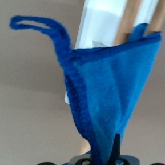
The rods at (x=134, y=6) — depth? 28.2 centimeters
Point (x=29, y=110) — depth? 42.2 centimeters
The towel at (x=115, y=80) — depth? 17.2 centimeters
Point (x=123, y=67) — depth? 17.8 centimeters
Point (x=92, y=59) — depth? 16.4 centimeters
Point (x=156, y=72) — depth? 39.1 centimeters
